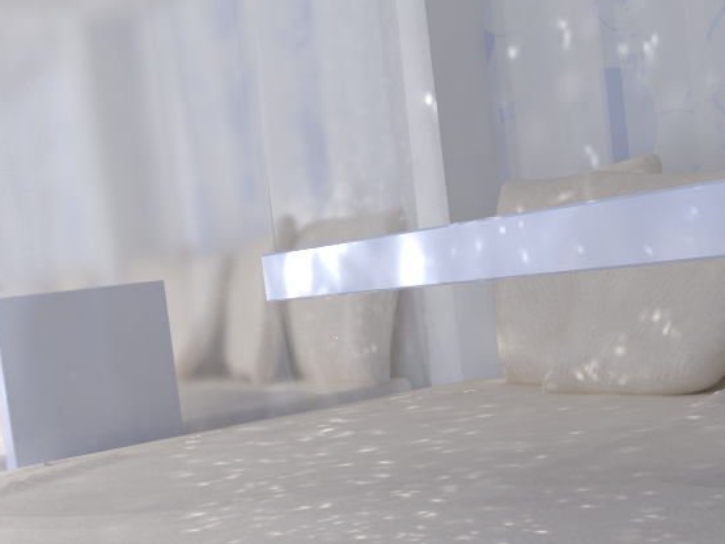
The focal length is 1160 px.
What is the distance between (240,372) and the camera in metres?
2.82

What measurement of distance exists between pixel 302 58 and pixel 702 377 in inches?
53.4

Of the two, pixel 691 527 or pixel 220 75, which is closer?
pixel 691 527

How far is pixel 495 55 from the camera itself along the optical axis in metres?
3.24

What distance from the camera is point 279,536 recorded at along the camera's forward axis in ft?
4.38

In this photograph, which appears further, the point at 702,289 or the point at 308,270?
the point at 702,289

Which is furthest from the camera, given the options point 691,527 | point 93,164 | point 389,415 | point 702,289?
point 93,164

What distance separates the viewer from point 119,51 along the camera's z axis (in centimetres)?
269

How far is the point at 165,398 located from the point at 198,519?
1.18 meters

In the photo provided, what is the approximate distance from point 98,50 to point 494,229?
169cm

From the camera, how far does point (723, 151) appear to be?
2.67 meters

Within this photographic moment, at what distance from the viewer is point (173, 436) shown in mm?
2693

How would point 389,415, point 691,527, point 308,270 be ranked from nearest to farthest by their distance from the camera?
point 691,527
point 308,270
point 389,415

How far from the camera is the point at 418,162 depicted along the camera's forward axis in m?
3.23

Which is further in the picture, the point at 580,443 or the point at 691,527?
the point at 580,443

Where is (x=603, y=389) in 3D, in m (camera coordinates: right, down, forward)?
(0.49, 0.24, 2.37)

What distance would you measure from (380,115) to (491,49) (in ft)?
1.26

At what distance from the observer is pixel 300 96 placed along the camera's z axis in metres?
2.97

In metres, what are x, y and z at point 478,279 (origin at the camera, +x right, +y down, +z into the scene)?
(0.12, 0.01, 1.24)

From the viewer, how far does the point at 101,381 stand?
2605mm

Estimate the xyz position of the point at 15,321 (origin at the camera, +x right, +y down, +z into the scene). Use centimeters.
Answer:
(-75, 11, 249)

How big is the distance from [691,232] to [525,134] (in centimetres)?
219

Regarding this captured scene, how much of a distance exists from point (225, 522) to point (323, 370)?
1.47m
